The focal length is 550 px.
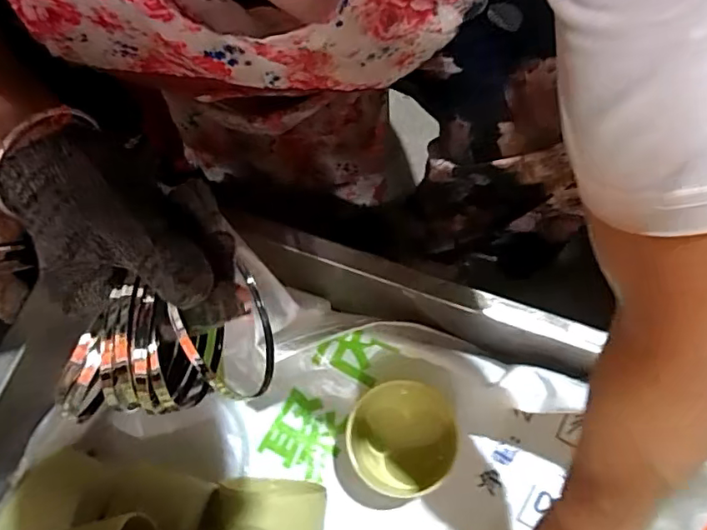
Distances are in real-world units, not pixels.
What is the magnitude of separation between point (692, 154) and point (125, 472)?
54.4 centimetres

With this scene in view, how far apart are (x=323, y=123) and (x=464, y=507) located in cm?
42.0

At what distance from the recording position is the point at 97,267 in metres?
0.244

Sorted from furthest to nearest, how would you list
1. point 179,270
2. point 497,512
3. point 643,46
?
point 497,512, point 179,270, point 643,46

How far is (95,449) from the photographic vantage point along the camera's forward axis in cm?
60.9

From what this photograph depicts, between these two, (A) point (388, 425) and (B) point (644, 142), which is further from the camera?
(A) point (388, 425)

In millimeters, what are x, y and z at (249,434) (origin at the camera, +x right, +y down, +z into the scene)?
(-115, 188, 610)

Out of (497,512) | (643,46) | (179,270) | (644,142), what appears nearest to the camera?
(643,46)

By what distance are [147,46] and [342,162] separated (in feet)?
0.957

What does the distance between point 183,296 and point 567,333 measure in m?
0.350

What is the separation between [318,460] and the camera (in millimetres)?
606

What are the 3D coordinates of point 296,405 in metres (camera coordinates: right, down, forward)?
(-0.064, 0.158, 0.621)

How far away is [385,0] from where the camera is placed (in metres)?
0.246

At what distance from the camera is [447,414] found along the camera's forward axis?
604mm

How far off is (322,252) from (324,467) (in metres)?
0.256

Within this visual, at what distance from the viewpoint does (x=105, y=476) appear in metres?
0.533

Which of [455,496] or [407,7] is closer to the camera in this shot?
[407,7]

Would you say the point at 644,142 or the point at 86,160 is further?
the point at 86,160

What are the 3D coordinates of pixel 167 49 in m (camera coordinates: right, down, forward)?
(-0.095, -0.110, 0.282)

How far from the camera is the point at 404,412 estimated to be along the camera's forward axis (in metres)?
0.614

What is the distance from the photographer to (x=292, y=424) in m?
0.616

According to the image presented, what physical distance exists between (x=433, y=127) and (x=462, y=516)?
1.634 ft

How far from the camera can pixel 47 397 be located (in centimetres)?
52.6
